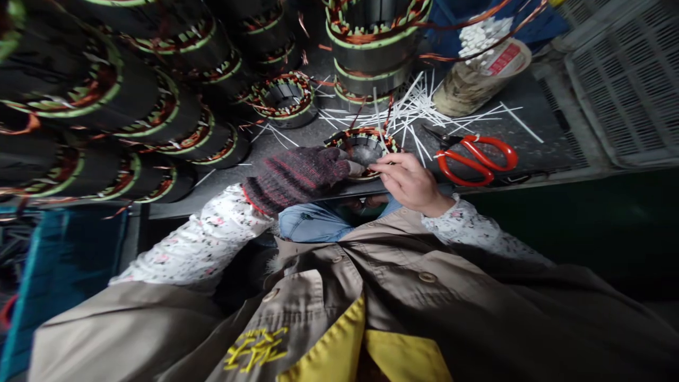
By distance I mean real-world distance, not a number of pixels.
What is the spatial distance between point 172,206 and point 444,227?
503 mm

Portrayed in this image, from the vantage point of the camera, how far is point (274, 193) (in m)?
0.181

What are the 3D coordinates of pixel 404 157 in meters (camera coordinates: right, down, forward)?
(0.091, -0.062, 0.223)

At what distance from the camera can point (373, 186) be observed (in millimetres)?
301

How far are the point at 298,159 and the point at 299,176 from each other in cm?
2.4

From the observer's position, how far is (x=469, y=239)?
0.235 meters

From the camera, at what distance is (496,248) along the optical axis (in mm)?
227

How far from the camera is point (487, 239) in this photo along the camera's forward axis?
0.228 m

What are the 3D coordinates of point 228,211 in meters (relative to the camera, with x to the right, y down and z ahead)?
(-0.115, 0.027, 0.175)

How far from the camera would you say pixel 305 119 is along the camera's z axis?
1.042 ft

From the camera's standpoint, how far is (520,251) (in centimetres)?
22.2

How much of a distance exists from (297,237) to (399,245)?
0.262m

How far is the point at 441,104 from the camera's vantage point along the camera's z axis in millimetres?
293

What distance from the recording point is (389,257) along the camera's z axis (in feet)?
0.836

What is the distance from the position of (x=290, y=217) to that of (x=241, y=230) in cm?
29.3

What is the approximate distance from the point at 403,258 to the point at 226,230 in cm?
23.6

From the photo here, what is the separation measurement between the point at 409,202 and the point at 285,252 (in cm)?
41.0

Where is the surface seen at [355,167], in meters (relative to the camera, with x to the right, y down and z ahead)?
(0.023, -0.039, 0.202)
